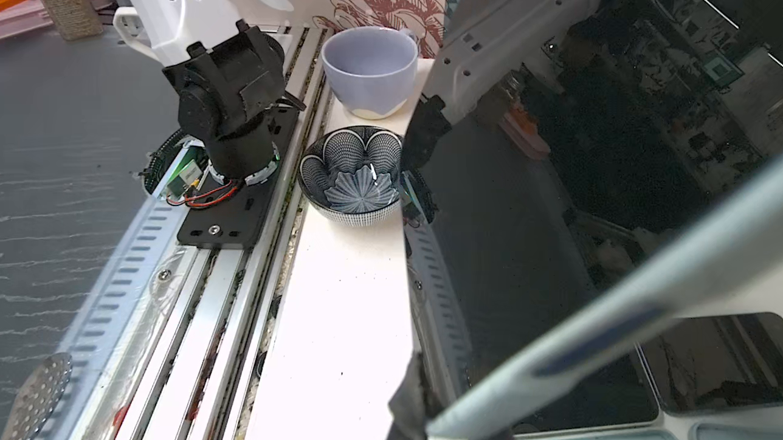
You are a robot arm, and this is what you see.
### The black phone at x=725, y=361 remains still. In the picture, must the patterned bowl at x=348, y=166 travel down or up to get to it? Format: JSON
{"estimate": "down"}

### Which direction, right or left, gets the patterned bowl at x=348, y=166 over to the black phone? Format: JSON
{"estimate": "right"}

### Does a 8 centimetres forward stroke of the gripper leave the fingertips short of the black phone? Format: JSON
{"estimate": true}

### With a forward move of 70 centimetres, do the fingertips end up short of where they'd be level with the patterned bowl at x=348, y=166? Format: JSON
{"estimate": false}

